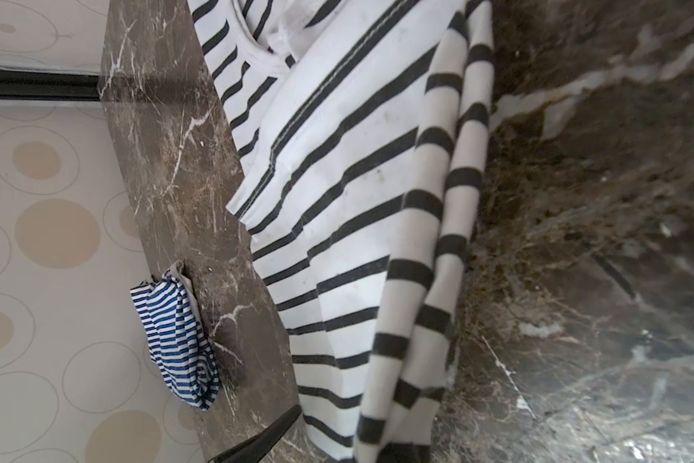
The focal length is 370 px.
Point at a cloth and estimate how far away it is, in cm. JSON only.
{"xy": [166, 305], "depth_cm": 46.5}
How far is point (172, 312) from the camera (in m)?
0.45
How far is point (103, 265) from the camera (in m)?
0.62
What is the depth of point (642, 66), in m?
0.10
